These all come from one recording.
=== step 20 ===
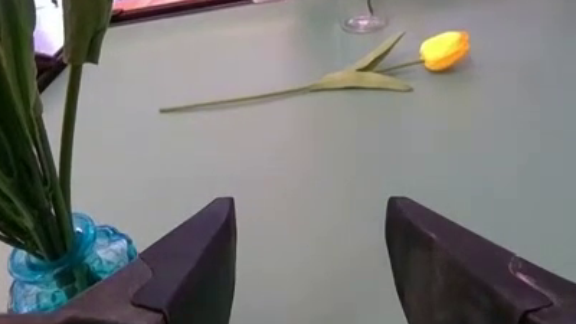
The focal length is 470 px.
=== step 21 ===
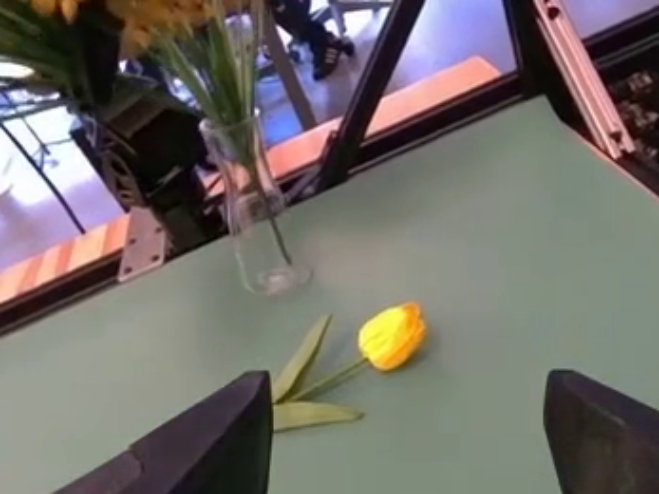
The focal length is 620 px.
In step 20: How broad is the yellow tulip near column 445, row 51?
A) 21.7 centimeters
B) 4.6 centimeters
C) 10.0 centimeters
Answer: B)
